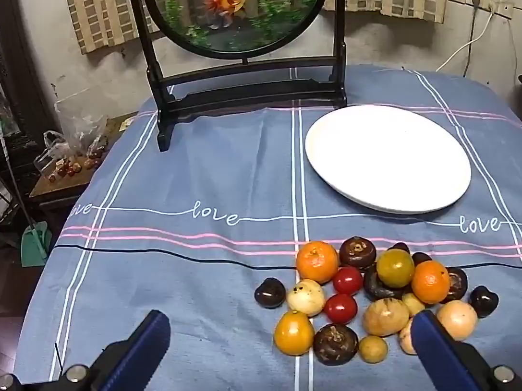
Tell me the width of the yellow-brown round fruit at (293, 335) in the real world. [cm] No need to be exact.
4 cm
Give me the direct distance from the yellow-brown round fruit at (293, 335) to the black stand at (242, 97). [cm] No need to be exact.
44 cm
Which one is farther, camera-wise: the dark fruit at (336, 343) or the white plate?
The white plate
